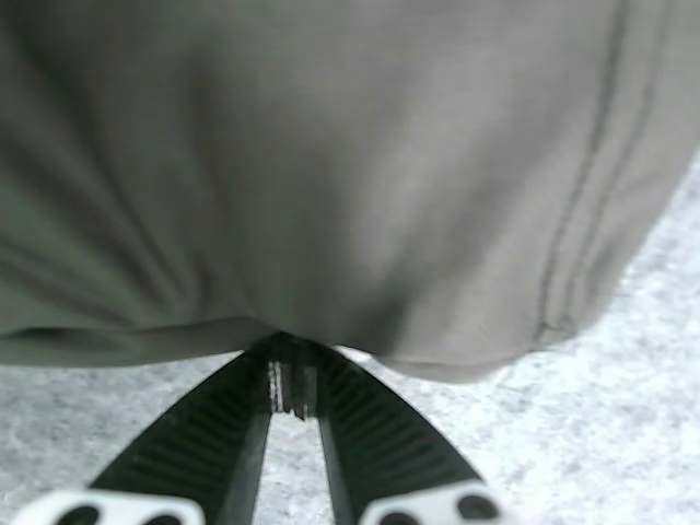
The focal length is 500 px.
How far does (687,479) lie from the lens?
0.511 feet

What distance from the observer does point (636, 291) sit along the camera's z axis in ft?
0.412

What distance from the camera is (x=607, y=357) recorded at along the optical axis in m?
0.134

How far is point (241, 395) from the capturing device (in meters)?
0.105

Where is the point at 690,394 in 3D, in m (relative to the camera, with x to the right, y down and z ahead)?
(0.097, 0.038, 0.139)

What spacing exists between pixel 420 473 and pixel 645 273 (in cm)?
8.0

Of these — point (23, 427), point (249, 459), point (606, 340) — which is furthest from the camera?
point (23, 427)

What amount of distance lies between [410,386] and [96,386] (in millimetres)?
91

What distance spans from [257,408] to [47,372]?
0.079 m

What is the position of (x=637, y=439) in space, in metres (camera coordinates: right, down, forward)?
(0.087, 0.054, 0.148)

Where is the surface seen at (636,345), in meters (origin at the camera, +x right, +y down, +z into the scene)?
(0.077, 0.023, 0.132)

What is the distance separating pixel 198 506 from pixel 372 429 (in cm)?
3.4

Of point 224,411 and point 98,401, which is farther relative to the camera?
point 98,401

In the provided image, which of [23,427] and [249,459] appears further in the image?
[23,427]

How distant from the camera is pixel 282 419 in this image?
151 millimetres

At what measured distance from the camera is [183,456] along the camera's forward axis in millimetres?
87

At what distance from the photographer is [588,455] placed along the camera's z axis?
0.496ft

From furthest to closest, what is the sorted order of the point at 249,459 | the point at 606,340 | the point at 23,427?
the point at 23,427
the point at 606,340
the point at 249,459

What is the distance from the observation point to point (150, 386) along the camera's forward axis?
14.3 centimetres

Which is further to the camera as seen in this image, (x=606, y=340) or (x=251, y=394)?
(x=606, y=340)

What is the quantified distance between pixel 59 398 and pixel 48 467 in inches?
1.27

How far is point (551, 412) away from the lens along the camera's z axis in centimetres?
14.4

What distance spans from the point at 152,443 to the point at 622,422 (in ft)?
0.423
